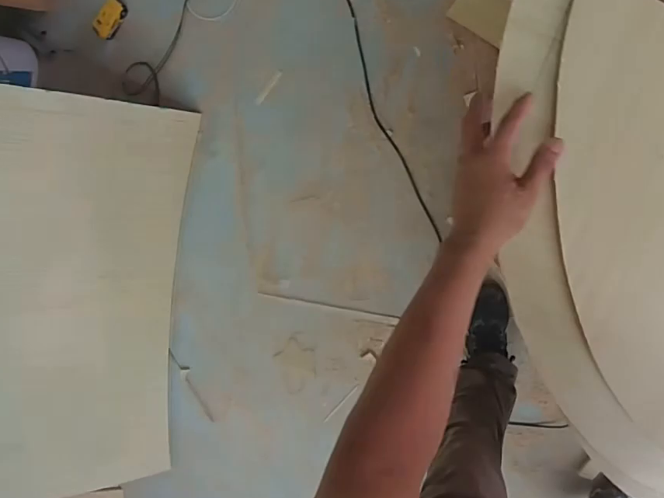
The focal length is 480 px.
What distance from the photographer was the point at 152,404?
4.769 ft

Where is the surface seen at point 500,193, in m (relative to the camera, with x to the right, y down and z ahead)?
(0.156, -0.052, 0.423)

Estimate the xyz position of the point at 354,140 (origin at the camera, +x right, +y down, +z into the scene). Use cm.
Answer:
(4.7, -24.3, 106.4)

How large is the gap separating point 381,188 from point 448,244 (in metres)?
0.638

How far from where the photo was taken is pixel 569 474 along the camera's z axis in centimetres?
108.4

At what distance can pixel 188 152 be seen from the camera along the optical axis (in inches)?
47.64

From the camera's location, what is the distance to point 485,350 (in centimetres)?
102.8

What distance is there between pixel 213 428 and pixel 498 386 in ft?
3.098

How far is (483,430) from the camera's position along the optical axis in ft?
2.376

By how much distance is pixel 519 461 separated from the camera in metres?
1.152

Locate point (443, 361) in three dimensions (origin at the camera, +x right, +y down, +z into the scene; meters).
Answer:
(0.093, 0.098, 0.399)

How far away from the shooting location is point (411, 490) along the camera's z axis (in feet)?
1.116

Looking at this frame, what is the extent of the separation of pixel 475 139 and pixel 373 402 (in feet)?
0.899

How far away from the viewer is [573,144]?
43.7 cm

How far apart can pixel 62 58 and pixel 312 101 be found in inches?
36.17

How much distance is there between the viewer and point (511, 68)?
1.487 feet
